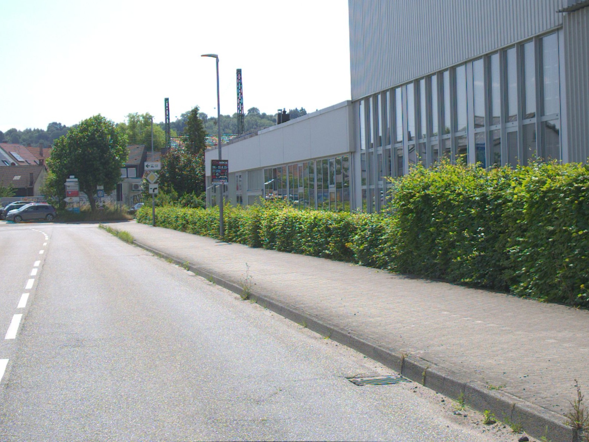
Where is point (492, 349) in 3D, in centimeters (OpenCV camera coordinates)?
(179, 116, 1146)

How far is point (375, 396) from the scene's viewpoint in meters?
10.0

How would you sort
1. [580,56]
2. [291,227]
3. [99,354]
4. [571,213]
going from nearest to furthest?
1. [99,354]
2. [571,213]
3. [580,56]
4. [291,227]

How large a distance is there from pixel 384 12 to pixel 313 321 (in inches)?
811

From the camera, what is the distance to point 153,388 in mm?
10322

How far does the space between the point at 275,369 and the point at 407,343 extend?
142 centimetres

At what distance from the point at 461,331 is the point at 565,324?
1083mm

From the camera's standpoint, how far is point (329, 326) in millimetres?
14595

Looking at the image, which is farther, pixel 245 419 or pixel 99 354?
pixel 99 354

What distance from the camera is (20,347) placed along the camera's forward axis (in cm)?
1330

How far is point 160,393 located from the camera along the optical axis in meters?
10.0

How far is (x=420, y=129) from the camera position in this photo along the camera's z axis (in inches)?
1262

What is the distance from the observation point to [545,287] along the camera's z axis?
15.8 meters

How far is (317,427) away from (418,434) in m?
0.72

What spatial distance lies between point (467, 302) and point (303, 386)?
5944mm

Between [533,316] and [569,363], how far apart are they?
3724 millimetres

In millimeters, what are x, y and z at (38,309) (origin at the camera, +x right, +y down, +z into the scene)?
(-3740, 1276, 18347)

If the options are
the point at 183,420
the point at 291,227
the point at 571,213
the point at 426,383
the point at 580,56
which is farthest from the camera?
the point at 291,227

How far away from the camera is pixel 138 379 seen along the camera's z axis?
1080 centimetres

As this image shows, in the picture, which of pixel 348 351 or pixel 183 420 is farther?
pixel 348 351

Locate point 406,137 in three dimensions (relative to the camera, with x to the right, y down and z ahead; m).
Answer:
(2.97, -2.19, 33.35)

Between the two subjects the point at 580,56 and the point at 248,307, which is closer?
the point at 248,307

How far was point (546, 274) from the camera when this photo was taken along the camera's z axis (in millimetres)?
15771
